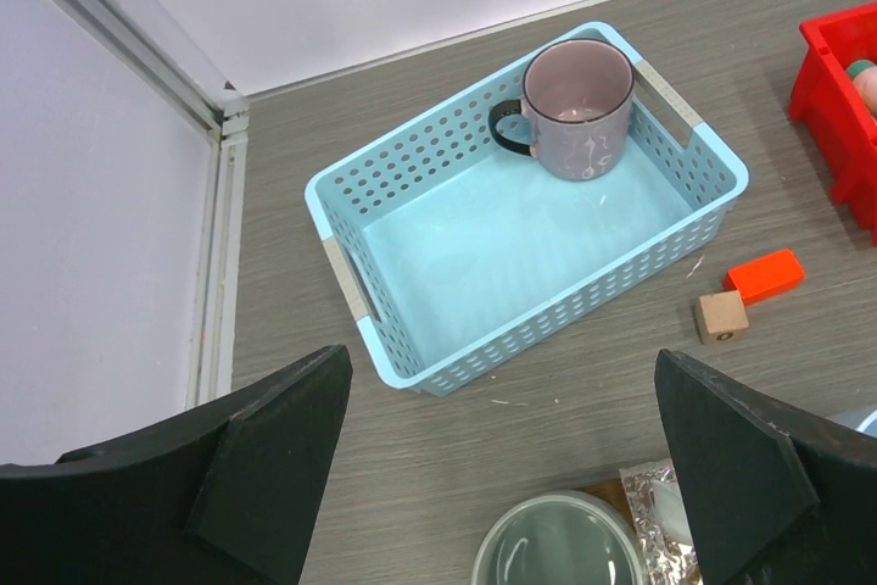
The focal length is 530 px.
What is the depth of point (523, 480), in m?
0.398
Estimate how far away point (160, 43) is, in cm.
56.3
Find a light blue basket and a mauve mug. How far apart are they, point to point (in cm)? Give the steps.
Light blue basket: pixel (482, 249), depth ≈ 47.8 cm
Mauve mug: pixel (573, 104), depth ≈ 47.4 cm
Difference in the image plane ≈ 15.4 cm
Depth difference = 47.8 − 47.4 = 0.4 cm
Distance = √(difference in the image plane² + depth difference²) = √(15.4² + 0.4²) = 15.4 cm
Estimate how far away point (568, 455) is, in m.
0.399
